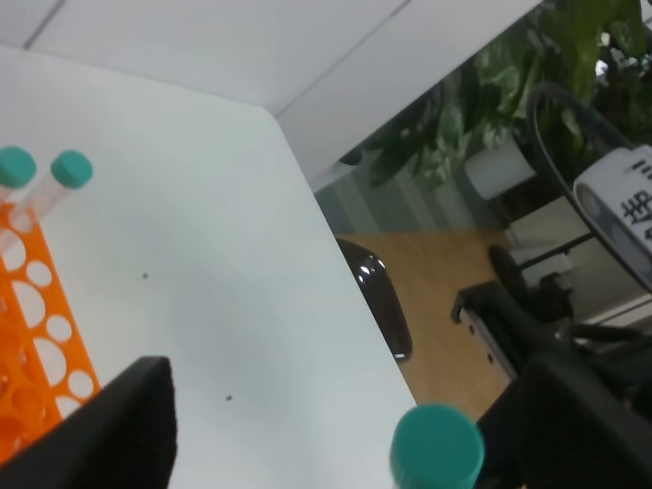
The left/right displacement of the test tube @ (71,170) relative to the tool tip is 16 centimetres left.
Only counting the approach direction, the test tube @ (71,170) is forward of the fingertip plane by 26 centimetres.
